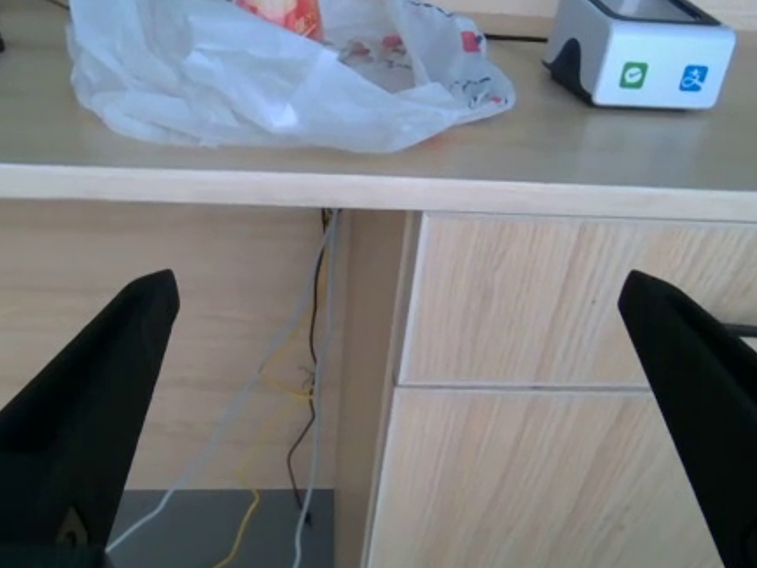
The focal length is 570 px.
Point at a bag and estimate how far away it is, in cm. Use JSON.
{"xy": [193, 76], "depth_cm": 25.2}
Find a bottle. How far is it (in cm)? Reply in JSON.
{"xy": [289, 13], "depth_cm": 36.6}
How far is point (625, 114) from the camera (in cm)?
41.6
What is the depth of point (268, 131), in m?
0.276
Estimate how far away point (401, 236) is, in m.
0.368
